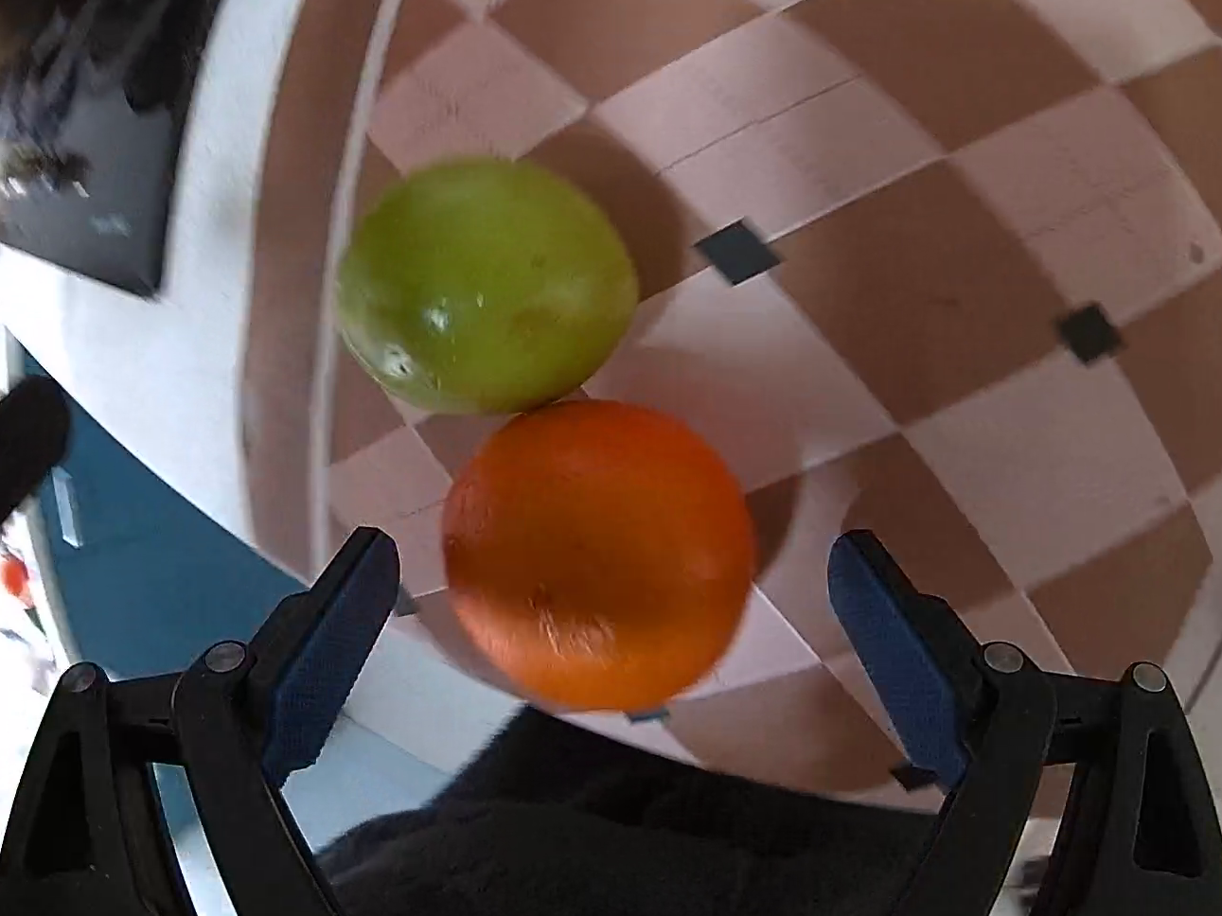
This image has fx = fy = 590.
Point to a checkered mat, then give the depth in cm.
(900,186), 11.0 centimeters
Locate a green apple and estimate the distance from the camera (cm).
(488,286), 9.7 centimeters
